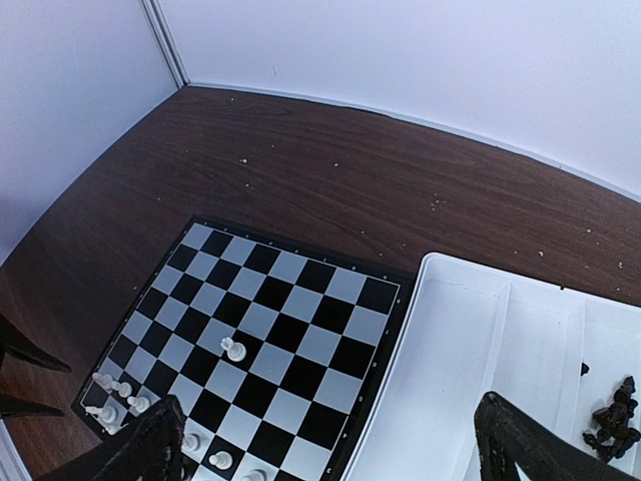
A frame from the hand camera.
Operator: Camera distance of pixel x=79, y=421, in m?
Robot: 0.270 m
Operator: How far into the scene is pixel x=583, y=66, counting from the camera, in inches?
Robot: 11.8 in
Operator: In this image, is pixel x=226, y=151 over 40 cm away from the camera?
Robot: yes
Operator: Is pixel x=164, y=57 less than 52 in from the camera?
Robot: yes
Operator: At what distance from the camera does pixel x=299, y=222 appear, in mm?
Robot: 396 mm
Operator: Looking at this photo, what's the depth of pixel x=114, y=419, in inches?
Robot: 10.1 in
